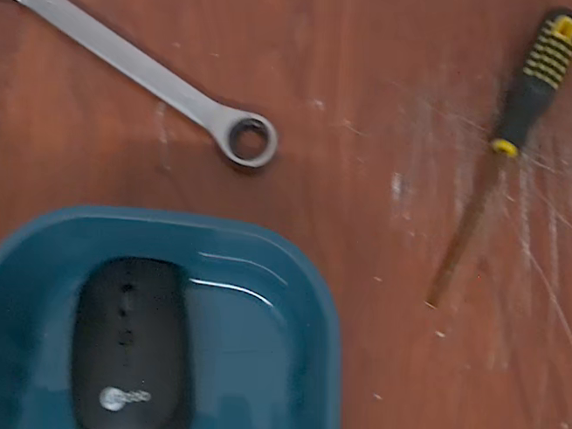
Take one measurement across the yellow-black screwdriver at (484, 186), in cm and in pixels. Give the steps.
Actual size ≈ 19.6 cm
Opposite edges: (427, 303), (571, 10)
Apparent size = sqrt((571 - 427)^2 + (303 - 10)^2) = 326 px
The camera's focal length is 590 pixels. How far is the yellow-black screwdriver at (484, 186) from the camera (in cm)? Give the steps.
Distance = focal length * actual size / apparent size = 590 * 19.6 / 326 = 35.5 cm
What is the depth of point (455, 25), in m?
0.389
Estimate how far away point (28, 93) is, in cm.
36.1
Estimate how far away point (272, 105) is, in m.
0.363
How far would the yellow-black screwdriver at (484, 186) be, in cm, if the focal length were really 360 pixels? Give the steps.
Distance = focal length * actual size / apparent size = 360 * 19.6 / 326 = 21.6 cm
